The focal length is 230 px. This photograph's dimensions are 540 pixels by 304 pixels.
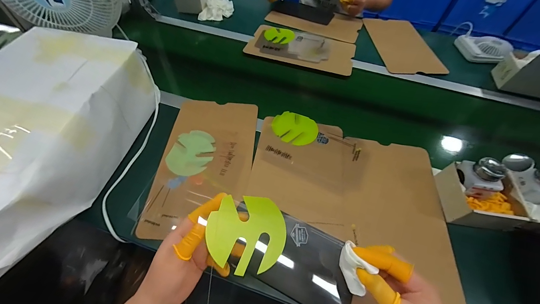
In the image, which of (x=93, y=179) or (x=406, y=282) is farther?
(x=93, y=179)

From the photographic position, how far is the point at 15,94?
34.3 centimetres

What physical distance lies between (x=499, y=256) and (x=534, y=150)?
41.9 centimetres

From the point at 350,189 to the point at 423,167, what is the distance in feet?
0.550

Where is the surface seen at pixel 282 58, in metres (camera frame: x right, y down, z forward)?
(0.039, -0.292, 0.711)

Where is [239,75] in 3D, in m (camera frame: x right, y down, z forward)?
(-0.139, -0.348, 1.033)

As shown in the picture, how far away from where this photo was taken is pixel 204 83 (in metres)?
1.047

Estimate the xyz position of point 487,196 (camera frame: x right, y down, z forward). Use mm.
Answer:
(378, 78, 396)

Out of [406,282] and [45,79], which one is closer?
[406,282]

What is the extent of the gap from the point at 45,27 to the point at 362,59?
786 mm

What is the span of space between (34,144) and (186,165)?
0.728ft

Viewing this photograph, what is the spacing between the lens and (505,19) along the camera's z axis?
1403 millimetres

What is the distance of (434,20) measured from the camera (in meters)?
1.526

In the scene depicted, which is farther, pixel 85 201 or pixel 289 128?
pixel 289 128

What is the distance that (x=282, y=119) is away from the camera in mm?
549

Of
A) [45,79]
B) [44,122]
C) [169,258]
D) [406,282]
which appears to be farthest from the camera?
[45,79]

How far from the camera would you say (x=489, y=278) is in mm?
393

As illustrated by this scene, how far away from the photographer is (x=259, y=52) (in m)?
0.704

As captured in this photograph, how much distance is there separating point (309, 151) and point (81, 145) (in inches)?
16.36

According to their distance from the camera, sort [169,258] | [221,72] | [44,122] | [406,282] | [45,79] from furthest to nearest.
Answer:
[221,72]
[45,79]
[44,122]
[169,258]
[406,282]

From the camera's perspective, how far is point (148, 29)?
835 millimetres

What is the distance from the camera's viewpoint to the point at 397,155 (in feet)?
1.628

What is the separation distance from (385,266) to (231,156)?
338 millimetres
